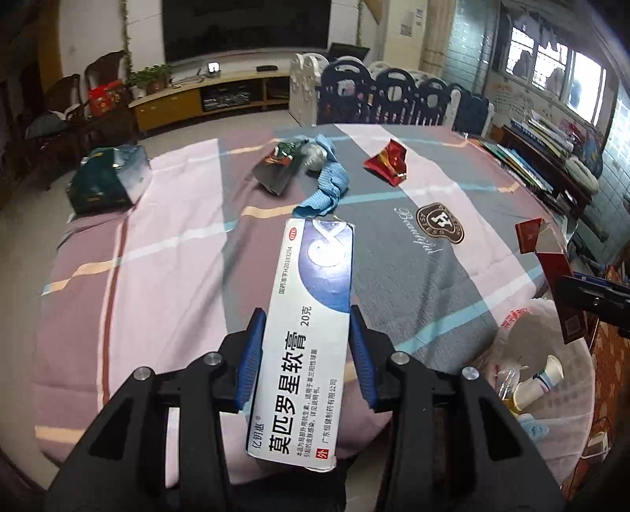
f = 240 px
Of the pair the spot at pixel (225, 170) and the spot at pixel (210, 98), the one farther out is the spot at pixel (210, 98).
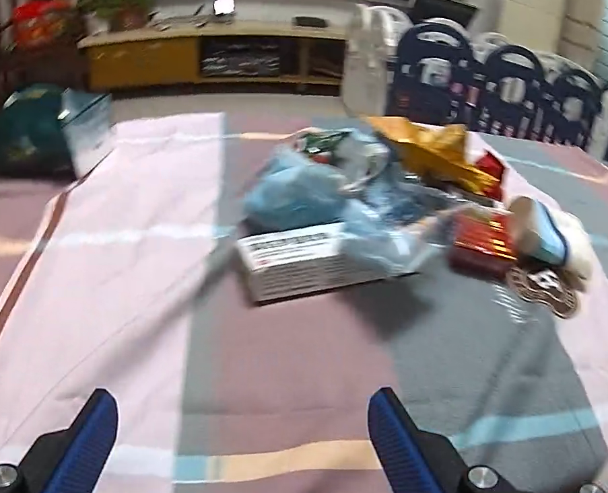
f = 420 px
Of the pair the spot at pixel (456, 10) and the spot at pixel (551, 217), the one farther out is the spot at pixel (456, 10).
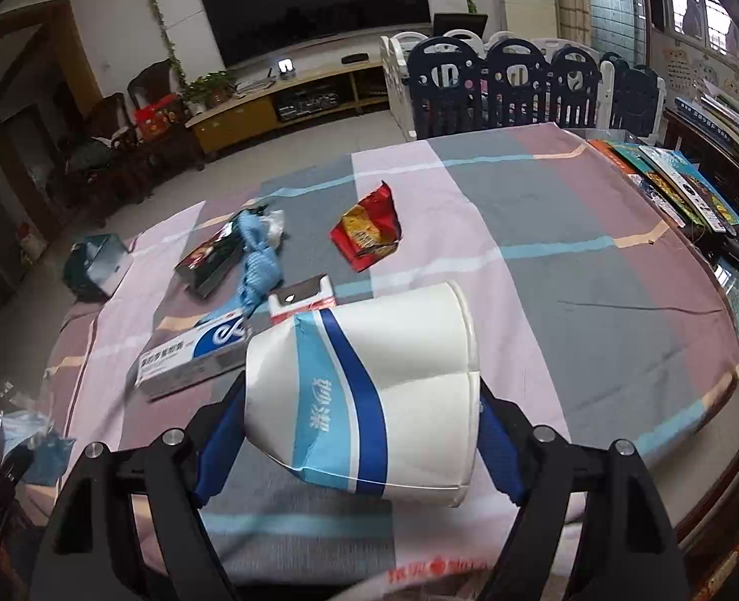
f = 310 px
Of the pair the spot at pixel (176, 82) and the spot at pixel (422, 199), the one farther out is the spot at pixel (176, 82).
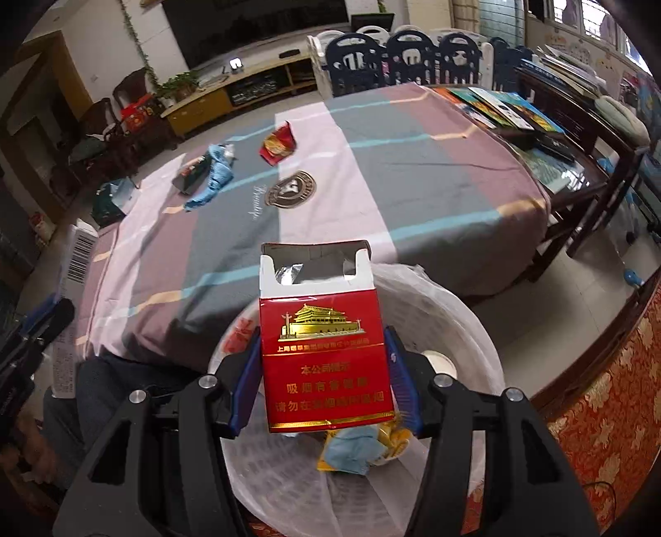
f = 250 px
Of the pair the spot at pixel (391, 291) and the spot at pixel (422, 132), the one farther out is the spot at pixel (422, 132).
